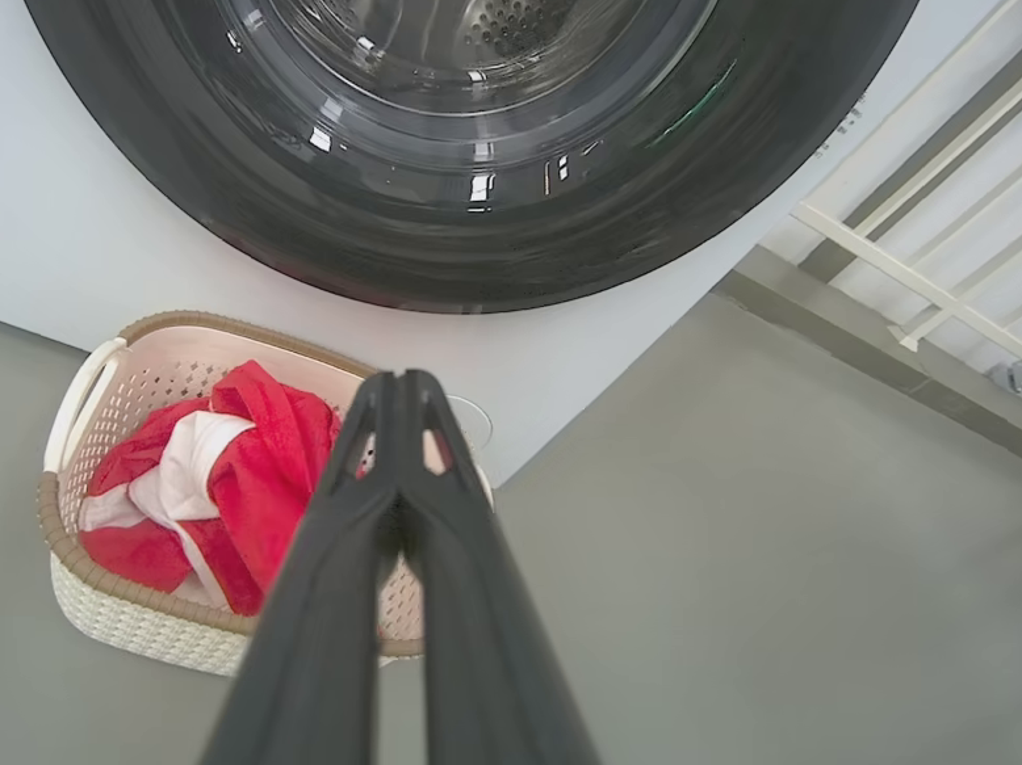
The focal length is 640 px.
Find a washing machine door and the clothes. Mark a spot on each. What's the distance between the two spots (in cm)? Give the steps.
Washing machine door: pixel (130, 83), depth ≈ 39.0 cm
Clothes: pixel (263, 463), depth ≈ 45.3 cm
Difference in the image plane ≈ 26.0 cm
Depth difference = 45.3 - 39.0 = 6.3 cm
Straight-line distance = √(difference in the image plane² + depth difference²) = √(26.0² + 6.3²) = 26.8 cm
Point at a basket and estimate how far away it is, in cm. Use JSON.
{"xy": [117, 620], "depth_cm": 41.3}
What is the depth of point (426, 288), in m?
0.48
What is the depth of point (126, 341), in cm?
45.2
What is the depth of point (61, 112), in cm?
41.9
